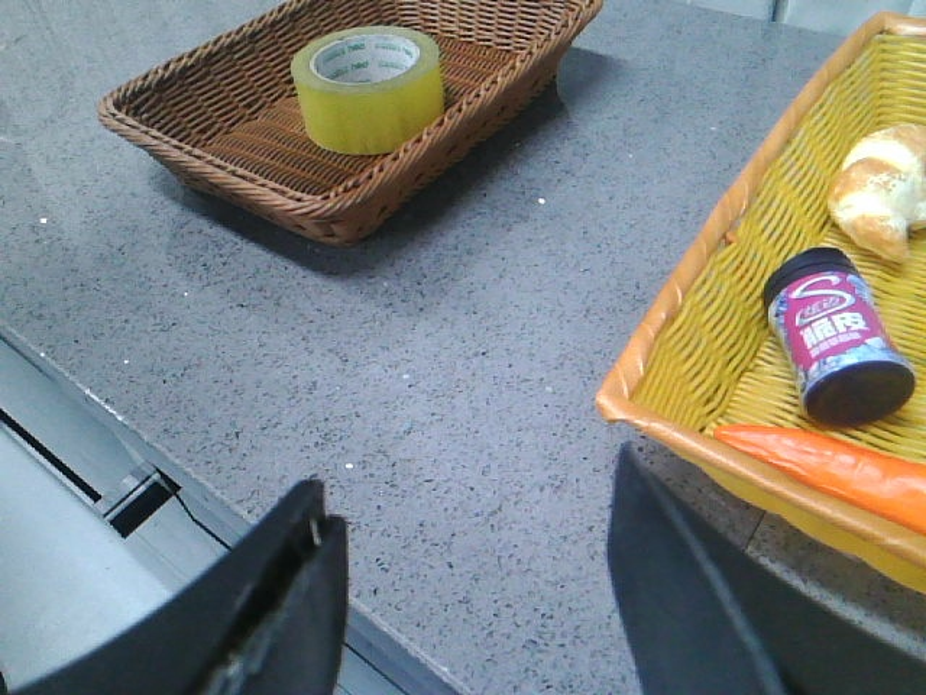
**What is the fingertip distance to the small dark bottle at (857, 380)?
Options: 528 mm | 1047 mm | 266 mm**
266 mm

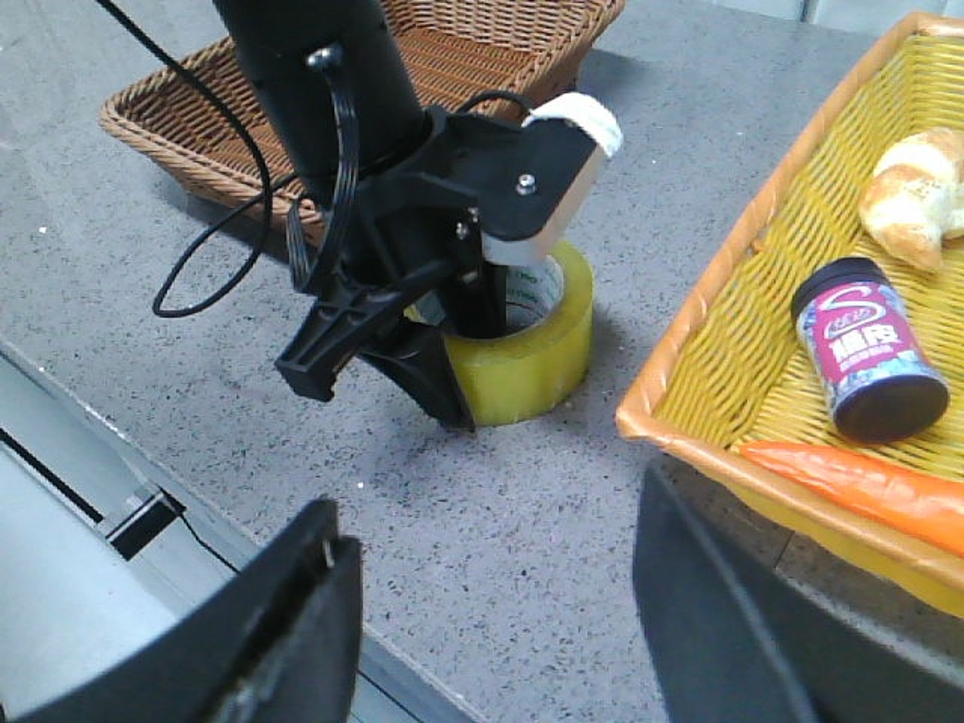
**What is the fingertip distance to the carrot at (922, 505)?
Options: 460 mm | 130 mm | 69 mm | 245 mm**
245 mm

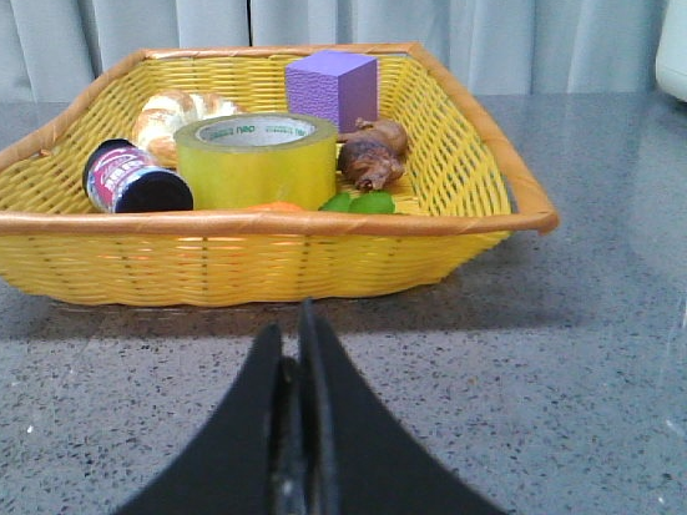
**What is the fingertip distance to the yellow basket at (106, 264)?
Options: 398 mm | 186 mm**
186 mm

